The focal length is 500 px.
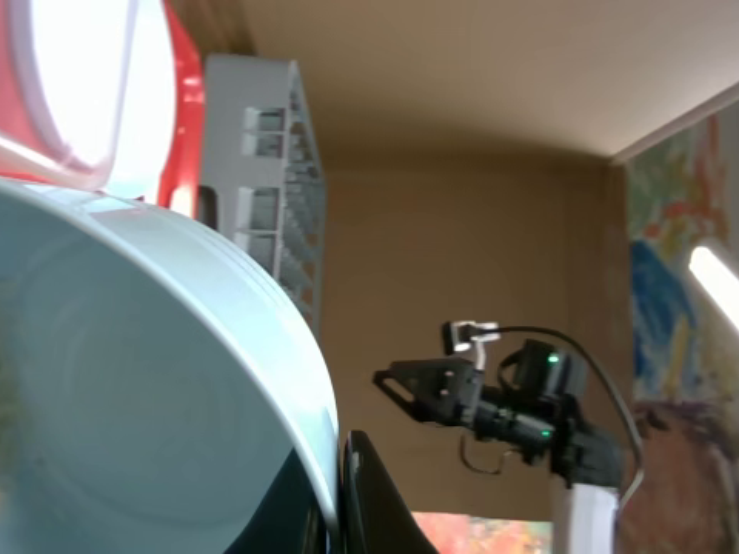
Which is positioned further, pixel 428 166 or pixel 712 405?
pixel 712 405

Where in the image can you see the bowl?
[76, 354]

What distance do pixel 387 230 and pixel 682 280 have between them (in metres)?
2.222

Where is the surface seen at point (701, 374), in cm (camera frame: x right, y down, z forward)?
(175.5, 52.0, 273.8)

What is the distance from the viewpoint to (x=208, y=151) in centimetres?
54.9

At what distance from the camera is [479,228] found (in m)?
1.161

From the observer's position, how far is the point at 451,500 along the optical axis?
111.4cm

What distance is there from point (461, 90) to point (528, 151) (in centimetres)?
32.6

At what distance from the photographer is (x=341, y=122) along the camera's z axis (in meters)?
0.914

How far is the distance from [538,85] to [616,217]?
51.2 cm

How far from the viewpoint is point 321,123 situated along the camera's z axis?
0.921 metres

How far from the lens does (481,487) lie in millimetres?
1118

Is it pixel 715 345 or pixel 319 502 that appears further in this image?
pixel 715 345

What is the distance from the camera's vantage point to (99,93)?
338 mm

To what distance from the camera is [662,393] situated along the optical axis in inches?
109.15

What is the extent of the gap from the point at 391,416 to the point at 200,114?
32.02 inches

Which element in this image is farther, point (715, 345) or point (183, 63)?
point (715, 345)

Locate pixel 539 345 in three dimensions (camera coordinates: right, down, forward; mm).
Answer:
(195, 79, 589)
